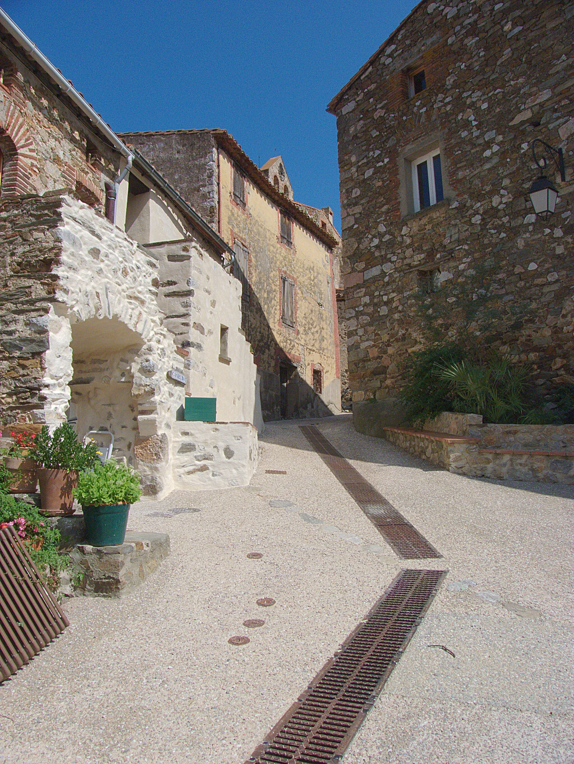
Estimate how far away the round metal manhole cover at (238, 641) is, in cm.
288.7
